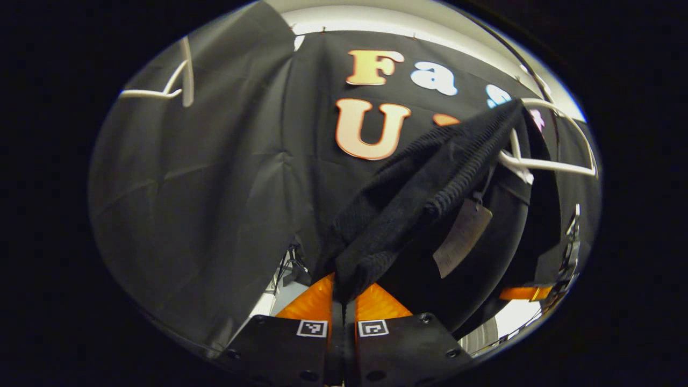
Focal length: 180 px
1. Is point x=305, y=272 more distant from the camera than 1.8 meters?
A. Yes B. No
B
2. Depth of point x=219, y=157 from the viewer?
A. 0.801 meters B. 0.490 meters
B
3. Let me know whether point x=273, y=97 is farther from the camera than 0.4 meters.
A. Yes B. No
A
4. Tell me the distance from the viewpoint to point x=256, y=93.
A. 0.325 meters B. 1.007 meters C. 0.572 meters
C
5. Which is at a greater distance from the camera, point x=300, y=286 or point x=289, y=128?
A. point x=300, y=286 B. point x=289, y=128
A
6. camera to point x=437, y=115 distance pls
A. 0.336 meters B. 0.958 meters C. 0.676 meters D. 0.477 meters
C
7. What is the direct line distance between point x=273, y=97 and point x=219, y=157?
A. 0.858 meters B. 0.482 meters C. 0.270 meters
B
